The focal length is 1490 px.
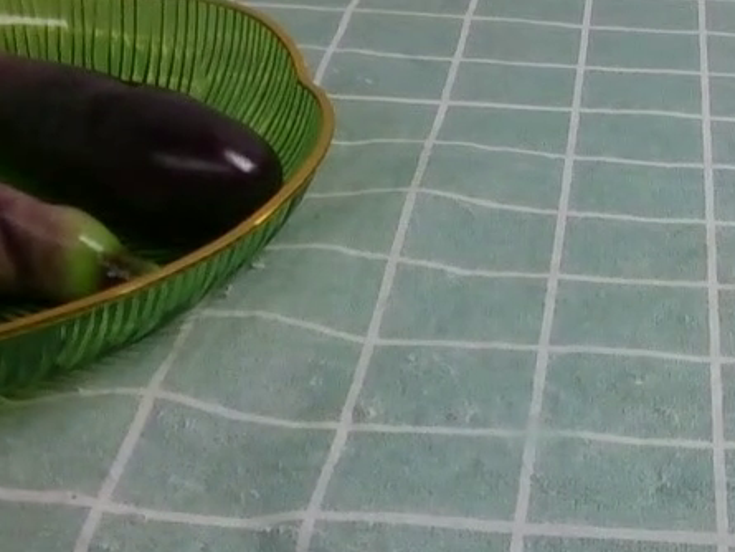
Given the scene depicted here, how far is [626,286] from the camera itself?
0.435 meters

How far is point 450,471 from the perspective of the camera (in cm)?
36.4

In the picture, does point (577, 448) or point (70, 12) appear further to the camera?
point (70, 12)

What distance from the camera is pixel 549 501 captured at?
13.86 inches

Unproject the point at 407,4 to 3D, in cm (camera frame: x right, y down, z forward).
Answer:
(1.7, -11.1, 63.4)

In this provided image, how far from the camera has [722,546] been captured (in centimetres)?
33.3

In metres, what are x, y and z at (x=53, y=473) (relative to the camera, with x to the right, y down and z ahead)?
(-0.072, 0.047, 0.370)

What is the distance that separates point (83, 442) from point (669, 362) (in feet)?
0.495

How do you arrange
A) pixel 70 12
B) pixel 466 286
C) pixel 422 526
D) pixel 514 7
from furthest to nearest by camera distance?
pixel 514 7
pixel 70 12
pixel 466 286
pixel 422 526

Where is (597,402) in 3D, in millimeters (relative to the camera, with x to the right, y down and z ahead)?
(59, 33, 385)

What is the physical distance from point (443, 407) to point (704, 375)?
7.1 cm

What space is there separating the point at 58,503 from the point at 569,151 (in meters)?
0.227

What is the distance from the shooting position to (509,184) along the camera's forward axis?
1.621ft

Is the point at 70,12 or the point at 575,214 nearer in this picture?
the point at 575,214

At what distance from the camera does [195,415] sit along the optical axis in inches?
15.28

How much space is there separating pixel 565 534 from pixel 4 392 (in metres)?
0.147

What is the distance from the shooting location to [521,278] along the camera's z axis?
44.1 centimetres

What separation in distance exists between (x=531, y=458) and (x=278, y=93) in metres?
0.166

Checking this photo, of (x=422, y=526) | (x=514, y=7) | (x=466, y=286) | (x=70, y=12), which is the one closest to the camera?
(x=422, y=526)

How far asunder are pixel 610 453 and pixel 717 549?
43 mm

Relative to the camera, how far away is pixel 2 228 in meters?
0.418

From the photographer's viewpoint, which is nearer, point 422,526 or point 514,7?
point 422,526

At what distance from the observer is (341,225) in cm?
47.0
